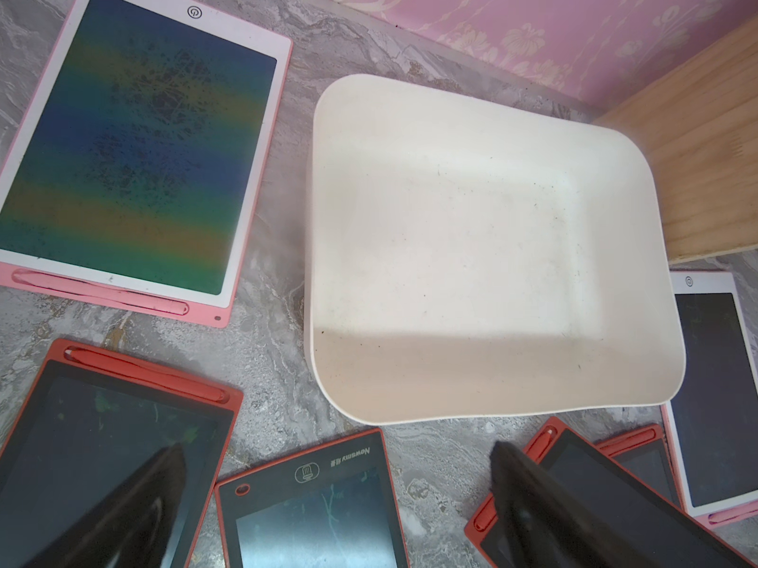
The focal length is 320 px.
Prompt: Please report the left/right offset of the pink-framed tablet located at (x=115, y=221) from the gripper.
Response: 7.1 in left

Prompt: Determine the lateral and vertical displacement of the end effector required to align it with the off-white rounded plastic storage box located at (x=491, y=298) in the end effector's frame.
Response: 6.4 in right and 3.3 in down

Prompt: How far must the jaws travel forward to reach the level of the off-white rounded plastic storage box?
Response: about 9.1 in

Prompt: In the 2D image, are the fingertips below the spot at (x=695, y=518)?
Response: no

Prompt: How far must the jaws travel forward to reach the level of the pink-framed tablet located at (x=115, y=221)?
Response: about 7.5 in

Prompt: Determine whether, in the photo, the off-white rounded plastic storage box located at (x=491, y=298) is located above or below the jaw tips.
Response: above

